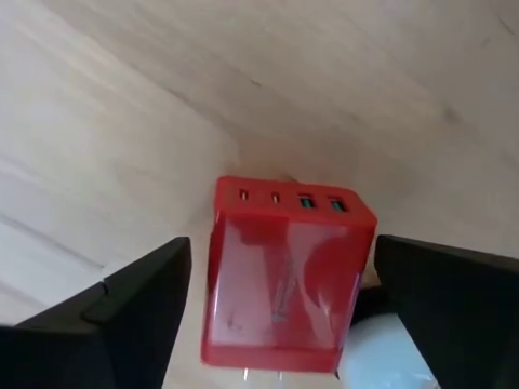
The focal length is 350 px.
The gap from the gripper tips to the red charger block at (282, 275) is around 0.013 m.
